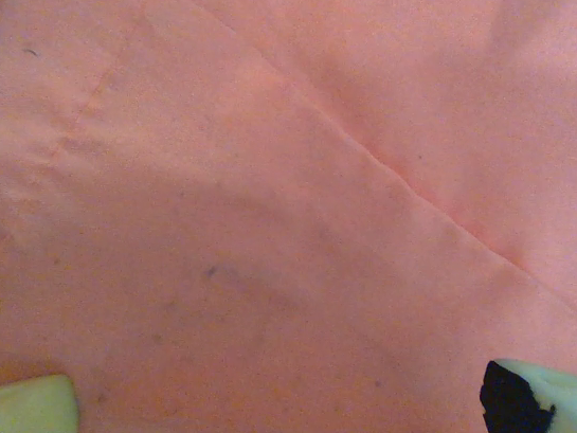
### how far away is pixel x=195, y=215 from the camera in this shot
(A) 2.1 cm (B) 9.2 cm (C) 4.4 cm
B

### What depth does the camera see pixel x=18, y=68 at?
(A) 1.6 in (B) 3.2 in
B

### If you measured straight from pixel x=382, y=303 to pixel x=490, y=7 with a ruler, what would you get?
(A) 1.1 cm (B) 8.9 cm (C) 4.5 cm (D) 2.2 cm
B

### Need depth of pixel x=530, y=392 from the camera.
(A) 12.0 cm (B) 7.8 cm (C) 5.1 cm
B

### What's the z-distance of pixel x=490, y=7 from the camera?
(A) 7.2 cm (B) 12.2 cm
B

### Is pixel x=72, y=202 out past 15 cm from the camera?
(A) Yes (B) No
B

